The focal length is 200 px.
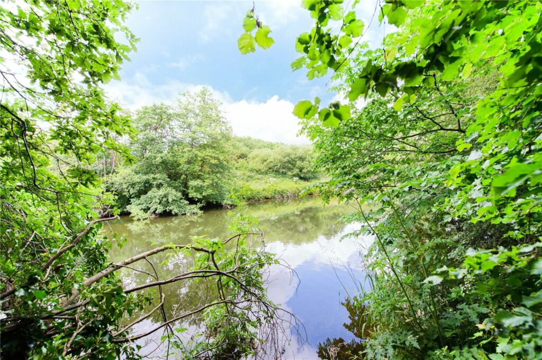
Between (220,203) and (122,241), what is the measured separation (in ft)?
48.2

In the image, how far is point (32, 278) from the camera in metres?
0.95

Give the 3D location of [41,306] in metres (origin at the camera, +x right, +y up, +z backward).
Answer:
(-1.09, -0.60, -0.95)

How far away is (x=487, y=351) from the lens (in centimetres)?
175

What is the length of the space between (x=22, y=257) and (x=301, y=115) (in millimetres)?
1849

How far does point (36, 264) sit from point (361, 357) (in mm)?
3322

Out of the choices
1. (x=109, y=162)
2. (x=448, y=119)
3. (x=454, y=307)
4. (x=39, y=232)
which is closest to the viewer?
(x=39, y=232)

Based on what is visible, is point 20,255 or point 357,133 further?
point 357,133

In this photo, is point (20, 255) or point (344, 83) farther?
point (344, 83)

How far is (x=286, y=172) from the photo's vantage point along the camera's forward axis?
26.1 meters

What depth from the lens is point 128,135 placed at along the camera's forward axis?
1.97 metres

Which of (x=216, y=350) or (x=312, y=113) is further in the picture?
(x=216, y=350)

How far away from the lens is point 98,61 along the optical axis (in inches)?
63.6

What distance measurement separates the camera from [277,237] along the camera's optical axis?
7.64 m

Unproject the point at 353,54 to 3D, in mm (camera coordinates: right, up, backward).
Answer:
(1227, 1859, -2988)

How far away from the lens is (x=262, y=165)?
25812 millimetres

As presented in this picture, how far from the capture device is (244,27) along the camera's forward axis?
71 cm

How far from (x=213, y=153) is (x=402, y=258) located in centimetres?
1321

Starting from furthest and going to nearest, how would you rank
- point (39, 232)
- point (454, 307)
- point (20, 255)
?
point (454, 307) → point (39, 232) → point (20, 255)

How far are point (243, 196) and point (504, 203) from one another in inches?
86.2

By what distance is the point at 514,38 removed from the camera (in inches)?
31.8

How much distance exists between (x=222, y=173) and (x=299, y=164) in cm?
1346

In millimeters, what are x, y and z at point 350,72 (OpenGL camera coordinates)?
(1089, 1477, -2758)
